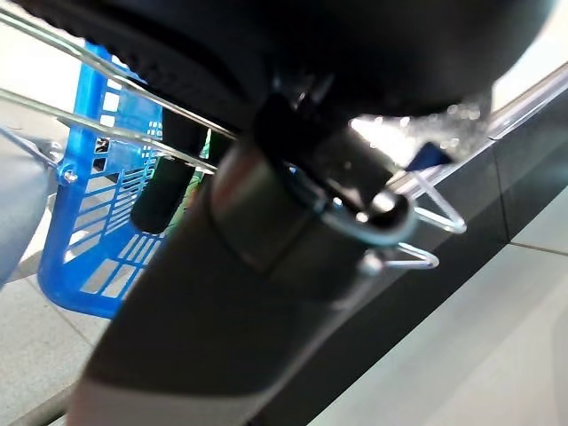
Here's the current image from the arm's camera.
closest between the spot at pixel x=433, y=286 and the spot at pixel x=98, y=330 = The spot at pixel x=98, y=330
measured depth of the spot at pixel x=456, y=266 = 636 millimetres
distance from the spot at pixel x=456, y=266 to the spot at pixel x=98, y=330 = 754 millimetres
